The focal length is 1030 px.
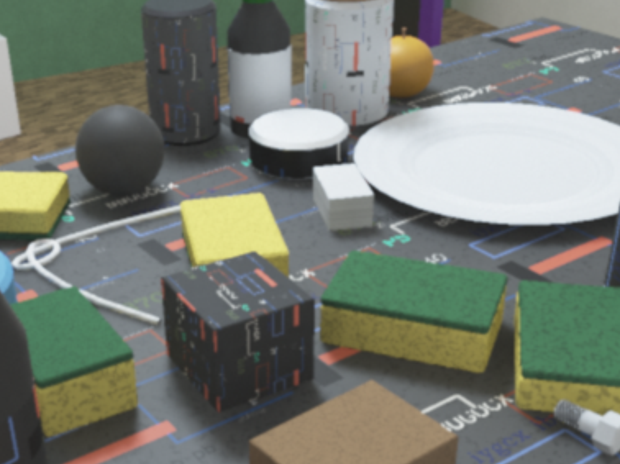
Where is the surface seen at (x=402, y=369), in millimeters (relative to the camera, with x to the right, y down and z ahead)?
(57, 84, 631)

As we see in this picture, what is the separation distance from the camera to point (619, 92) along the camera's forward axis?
1056mm

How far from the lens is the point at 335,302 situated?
2.090 ft

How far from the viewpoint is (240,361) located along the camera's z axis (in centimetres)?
58.2

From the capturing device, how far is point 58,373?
55.4 centimetres

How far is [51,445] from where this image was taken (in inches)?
22.07

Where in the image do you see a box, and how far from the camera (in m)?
(238, 328), 0.572 m

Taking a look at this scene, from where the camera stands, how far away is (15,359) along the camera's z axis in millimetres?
395

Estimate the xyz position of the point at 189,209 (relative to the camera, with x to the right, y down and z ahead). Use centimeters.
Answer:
(-8.9, -1.7, 76.2)

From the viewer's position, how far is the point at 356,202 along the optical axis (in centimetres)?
78.7

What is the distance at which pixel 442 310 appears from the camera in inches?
24.68

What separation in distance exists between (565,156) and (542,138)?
4.0 centimetres
